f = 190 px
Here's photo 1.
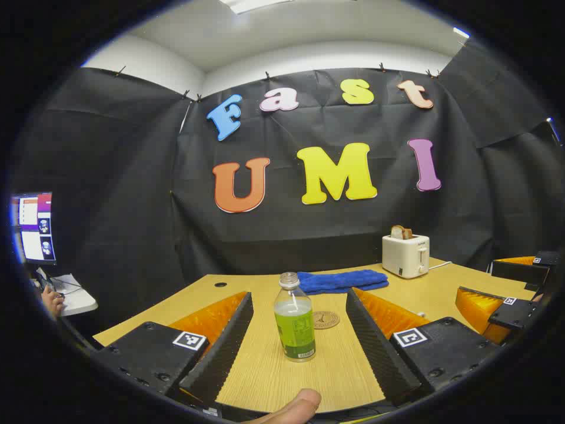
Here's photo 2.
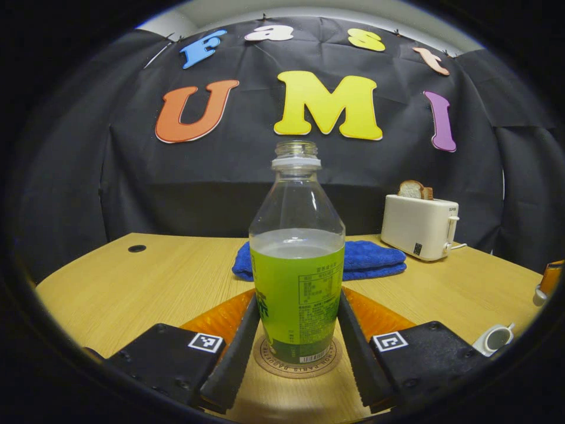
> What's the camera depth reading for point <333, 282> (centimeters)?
10 cm
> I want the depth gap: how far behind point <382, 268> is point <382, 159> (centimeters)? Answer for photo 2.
17 cm
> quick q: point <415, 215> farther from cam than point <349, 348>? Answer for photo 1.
yes
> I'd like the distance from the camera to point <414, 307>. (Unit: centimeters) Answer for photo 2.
18 cm
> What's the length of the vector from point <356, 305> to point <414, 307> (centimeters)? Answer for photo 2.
18 cm
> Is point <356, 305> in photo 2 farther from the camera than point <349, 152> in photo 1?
no
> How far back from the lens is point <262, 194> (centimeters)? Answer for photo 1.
77 cm
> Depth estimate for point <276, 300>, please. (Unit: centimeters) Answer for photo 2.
9 cm
